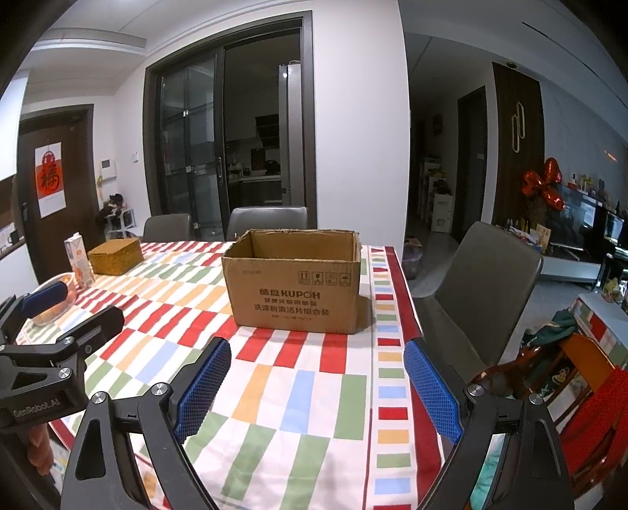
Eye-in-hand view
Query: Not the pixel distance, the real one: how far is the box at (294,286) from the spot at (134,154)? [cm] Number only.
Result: 234
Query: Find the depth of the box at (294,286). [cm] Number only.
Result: 39
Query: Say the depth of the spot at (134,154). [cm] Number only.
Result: 159
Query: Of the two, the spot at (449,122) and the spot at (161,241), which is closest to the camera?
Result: spot at (161,241)
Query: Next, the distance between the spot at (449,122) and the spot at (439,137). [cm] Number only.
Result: 43
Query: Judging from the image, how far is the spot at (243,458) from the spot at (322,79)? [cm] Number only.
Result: 173
